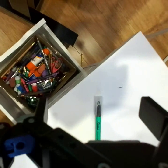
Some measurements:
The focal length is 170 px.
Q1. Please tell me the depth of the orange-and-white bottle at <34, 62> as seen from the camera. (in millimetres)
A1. roughly 632 millimetres

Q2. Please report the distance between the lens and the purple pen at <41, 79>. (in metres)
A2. roughly 0.647 metres

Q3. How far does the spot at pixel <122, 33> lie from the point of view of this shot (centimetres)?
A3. roughly 116.3 centimetres

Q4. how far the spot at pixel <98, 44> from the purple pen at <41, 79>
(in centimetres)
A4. roughly 59.3 centimetres

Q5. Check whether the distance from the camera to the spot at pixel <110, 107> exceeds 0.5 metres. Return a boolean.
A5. false

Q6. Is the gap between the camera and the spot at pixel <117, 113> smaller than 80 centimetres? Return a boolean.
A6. true

